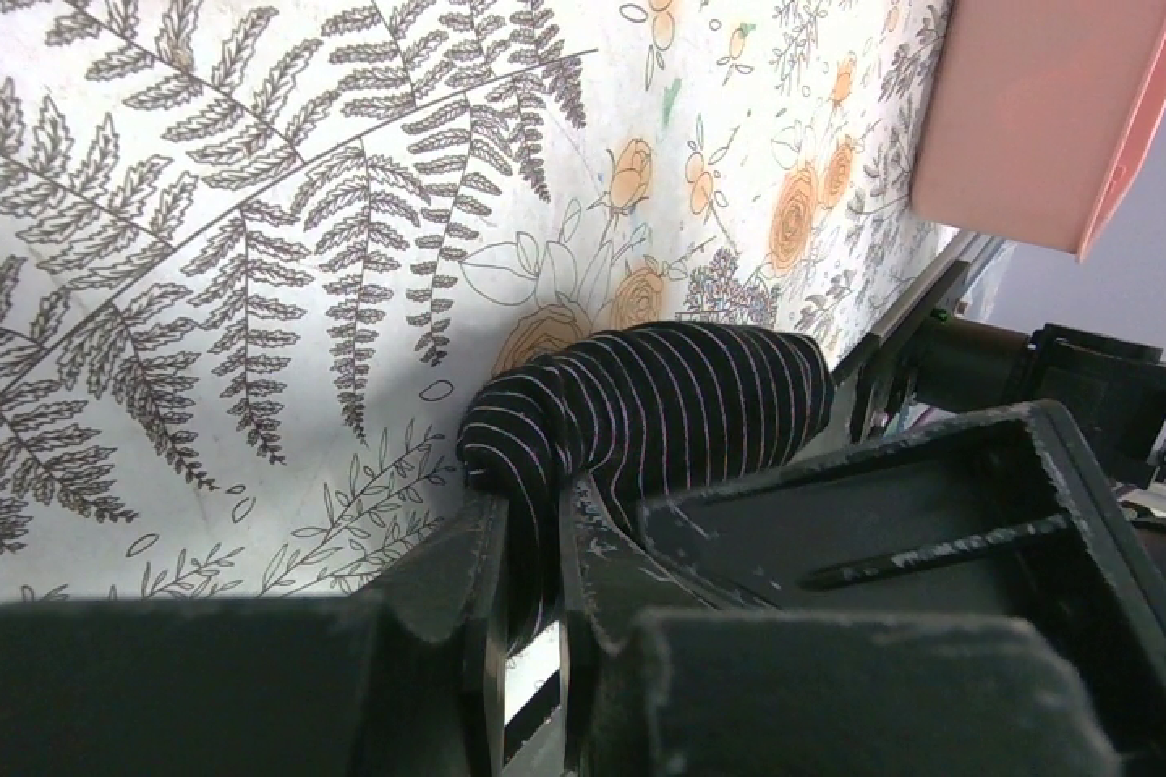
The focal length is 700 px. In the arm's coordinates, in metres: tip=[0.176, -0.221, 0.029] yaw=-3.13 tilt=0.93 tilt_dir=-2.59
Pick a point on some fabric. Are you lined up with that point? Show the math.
Fabric: at (669, 405)
Going straight down, the gripper lands at: (459, 448)
Offset right in the image ≈ 0.028 m
Offset up in the image ≈ 0.014 m
Image right, in the arm's axes = (cos(yaw), sin(yaw)) = (cos(-3.13), sin(-3.13)) = (-1.000, -0.012)
Image up, in the arm's axes = (-sin(yaw), cos(yaw)) = (0.012, -1.000)
Move = offset right × image right + offset up × image up = 0.028 × (-1.000, -0.012) + 0.014 × (0.012, -1.000) = (-0.028, -0.014) m
Goal = tip + move = (0.176, -0.221) + (-0.028, -0.014) = (0.148, -0.235) m
Length of the move = √((-0.028)² + (-0.014)²) = 0.031 m
Lined up (within 0.02 m)? 0.031 ≥ 0.02, so no
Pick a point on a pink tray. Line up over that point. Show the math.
Pink tray: at (1056, 76)
Going straight down, the gripper lands at: (459, 448)
Offset right in the image ≈ 0.317 m
Offset up in the image ≈ 0.078 m
Image right, in the arm's axes = (cos(yaw), sin(yaw)) = (cos(-3.13), sin(-3.13)) = (-1.000, -0.012)
Image up, in the arm's axes = (-sin(yaw), cos(yaw)) = (0.012, -1.000)
Move = offset right × image right + offset up × image up = 0.317 × (-1.000, -0.012) + 0.078 × (0.012, -1.000) = (-0.316, -0.082) m
Goal = tip + move = (0.176, -0.221) + (-0.316, -0.082) = (-0.140, -0.303) m
Length of the move = √((-0.316)² + (-0.082)²) = 0.326 m
Already lined up (within 0.02 m)? 0.326 ≥ 0.02, so no
